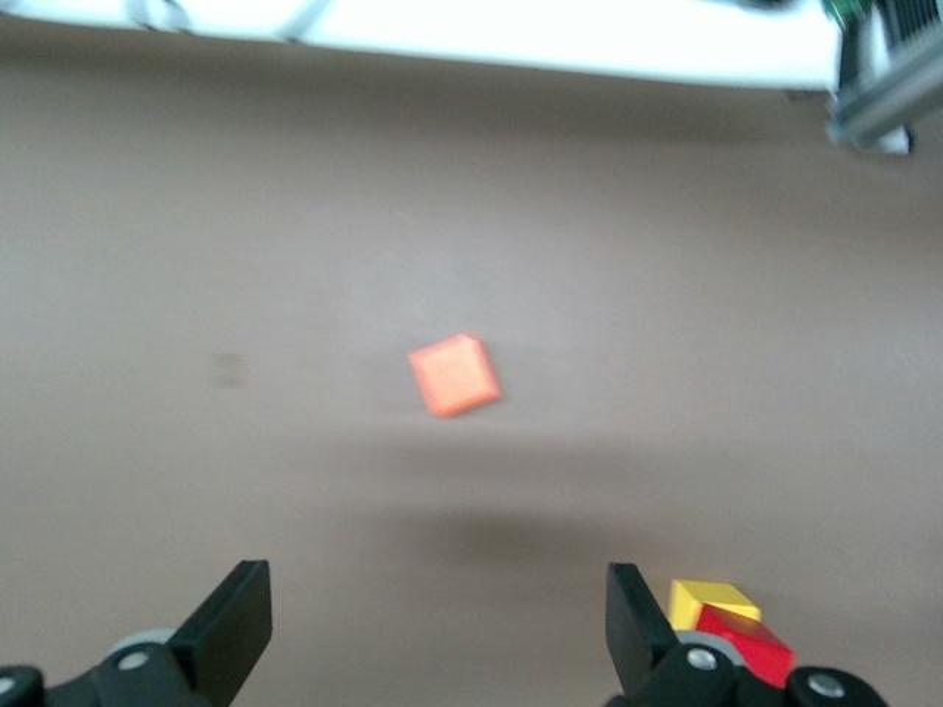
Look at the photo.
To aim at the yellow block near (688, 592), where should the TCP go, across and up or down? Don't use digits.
eighteen centimetres right, then fifteen centimetres down

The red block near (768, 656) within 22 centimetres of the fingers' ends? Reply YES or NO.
NO

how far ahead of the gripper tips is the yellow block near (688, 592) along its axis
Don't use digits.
twenty-seven centimetres

